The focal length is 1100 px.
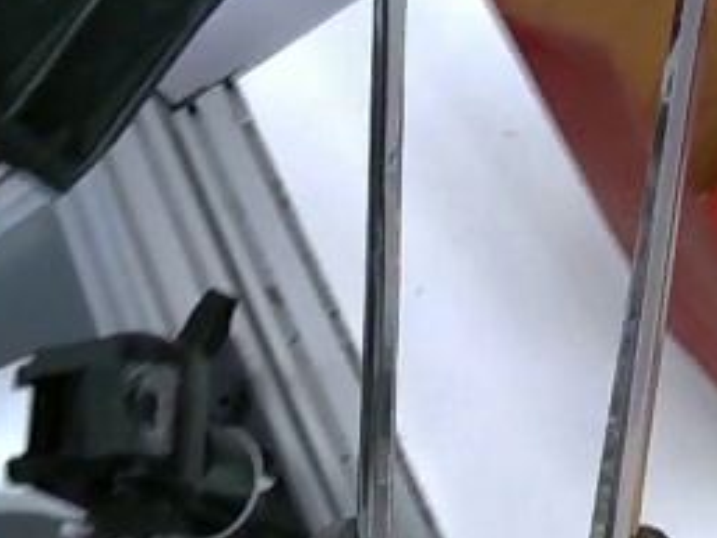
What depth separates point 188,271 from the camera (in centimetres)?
70.9

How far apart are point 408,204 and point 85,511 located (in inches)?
10.04

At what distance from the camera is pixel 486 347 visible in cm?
58.6

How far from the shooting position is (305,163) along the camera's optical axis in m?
0.702

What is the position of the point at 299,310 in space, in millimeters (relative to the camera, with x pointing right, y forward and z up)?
(-33, 665, -26)

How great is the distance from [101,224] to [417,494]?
307 mm

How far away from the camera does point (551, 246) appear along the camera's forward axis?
0.595m

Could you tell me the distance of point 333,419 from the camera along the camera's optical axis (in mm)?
620

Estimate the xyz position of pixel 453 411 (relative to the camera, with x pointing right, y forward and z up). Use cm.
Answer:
(5.0, 57.8, -7.5)

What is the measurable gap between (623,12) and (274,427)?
33.9 centimetres

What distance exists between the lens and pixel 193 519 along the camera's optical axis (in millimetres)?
551

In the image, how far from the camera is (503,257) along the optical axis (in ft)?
1.988

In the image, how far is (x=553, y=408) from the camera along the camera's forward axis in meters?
0.552

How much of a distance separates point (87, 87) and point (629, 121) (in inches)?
5.82

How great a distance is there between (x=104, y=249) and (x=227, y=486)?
0.241 meters

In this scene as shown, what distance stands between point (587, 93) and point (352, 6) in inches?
17.07

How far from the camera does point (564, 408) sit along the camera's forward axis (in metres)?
0.549

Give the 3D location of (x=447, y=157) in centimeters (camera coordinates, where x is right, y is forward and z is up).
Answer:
(5.3, 65.4, 6.4)
